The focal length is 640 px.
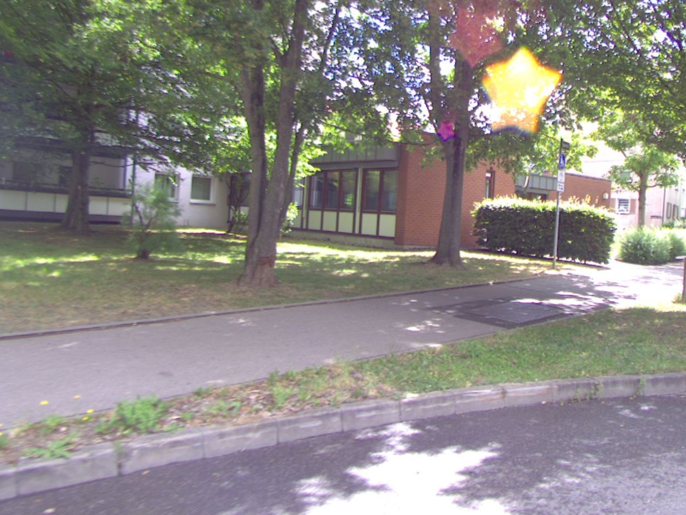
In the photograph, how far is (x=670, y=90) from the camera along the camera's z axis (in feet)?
25.1

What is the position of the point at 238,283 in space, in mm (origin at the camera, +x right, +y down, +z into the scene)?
(-1571, 381, 10068)

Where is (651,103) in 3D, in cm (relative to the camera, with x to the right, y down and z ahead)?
(487, -233, 956)

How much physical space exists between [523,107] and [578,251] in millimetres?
4598

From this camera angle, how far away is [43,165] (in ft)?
94.2

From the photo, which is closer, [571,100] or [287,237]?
[571,100]

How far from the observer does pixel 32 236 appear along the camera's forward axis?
1833 cm

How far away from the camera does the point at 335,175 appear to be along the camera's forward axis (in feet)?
87.0

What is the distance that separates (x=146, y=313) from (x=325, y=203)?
17.5 m

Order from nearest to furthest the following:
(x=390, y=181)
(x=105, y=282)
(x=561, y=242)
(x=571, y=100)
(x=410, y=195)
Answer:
(x=105, y=282)
(x=571, y=100)
(x=561, y=242)
(x=410, y=195)
(x=390, y=181)

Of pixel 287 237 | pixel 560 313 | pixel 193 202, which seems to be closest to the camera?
pixel 560 313

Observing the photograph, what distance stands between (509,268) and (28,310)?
10.6 meters

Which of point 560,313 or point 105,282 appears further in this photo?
point 105,282

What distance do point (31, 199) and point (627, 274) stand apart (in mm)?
21567

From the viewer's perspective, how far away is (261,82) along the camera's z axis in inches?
413

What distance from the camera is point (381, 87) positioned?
28.4ft

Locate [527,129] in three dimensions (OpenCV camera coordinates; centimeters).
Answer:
(496, -332, 1670)

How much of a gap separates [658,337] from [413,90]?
16.5ft

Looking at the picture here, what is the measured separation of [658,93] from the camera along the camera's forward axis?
27.1ft

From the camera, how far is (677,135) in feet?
27.8

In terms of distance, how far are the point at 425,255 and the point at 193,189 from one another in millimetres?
16691

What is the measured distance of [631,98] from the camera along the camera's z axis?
976 centimetres
